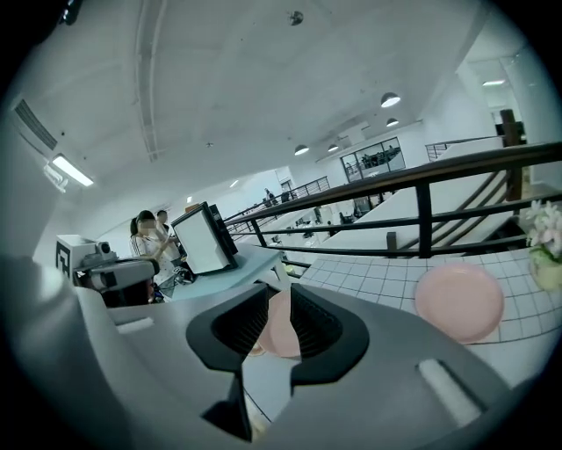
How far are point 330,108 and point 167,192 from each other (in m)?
5.608

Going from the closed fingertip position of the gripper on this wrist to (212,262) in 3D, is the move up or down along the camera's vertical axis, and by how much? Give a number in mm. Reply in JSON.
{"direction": "down", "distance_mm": 225}

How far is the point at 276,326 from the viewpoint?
1.137ft

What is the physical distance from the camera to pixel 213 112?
7.732ft

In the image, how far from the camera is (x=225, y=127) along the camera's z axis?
3055mm

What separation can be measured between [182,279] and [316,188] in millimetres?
6329

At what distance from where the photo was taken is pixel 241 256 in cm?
103.6

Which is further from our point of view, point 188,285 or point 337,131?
point 337,131

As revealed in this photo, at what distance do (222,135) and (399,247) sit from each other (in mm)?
4990

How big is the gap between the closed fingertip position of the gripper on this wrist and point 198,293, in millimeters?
876

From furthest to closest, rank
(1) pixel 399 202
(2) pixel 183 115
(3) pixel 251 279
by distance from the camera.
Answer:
1. (2) pixel 183 115
2. (1) pixel 399 202
3. (3) pixel 251 279

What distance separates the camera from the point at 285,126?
4.076 meters

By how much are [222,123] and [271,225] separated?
3626 mm

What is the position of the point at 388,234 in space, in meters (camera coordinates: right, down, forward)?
(1.650, 0.230, 1.726)

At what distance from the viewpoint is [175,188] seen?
2.894 m

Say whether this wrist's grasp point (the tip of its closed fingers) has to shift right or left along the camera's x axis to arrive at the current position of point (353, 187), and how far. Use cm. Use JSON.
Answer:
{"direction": "right", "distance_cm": 34.7}

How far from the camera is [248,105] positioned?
263.4 cm

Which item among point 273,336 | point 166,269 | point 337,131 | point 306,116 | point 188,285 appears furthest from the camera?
point 337,131

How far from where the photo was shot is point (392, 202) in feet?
5.213

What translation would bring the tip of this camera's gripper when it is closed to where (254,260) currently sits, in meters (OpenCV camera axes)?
(-0.186, 0.232, 0.775)

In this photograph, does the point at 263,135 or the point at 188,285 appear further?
the point at 263,135

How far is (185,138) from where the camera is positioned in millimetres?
2676

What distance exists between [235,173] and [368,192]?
4.154 metres

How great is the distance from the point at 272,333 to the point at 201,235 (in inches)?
27.18

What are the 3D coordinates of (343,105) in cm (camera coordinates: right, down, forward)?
(209.9, -389.6, 343.1)

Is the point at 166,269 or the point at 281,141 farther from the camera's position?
the point at 281,141

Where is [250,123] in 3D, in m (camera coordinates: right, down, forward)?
(-0.925, -2.825, 3.352)
